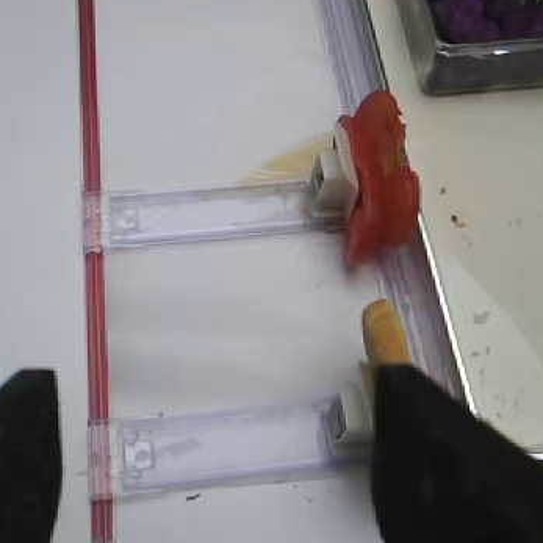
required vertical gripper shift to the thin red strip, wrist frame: 0.189 meters down
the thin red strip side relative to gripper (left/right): left
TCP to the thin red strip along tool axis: 0.198 meters
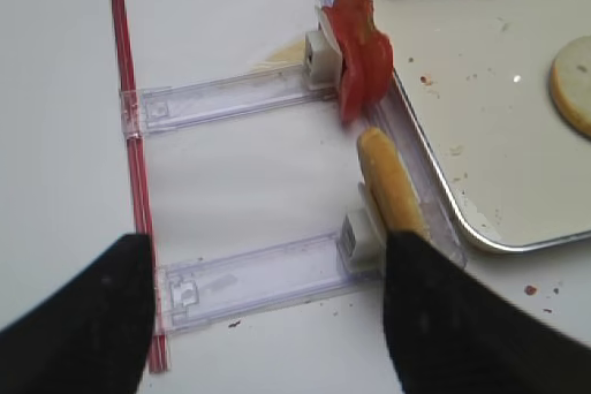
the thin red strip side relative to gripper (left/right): left
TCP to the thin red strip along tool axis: 0.255 meters
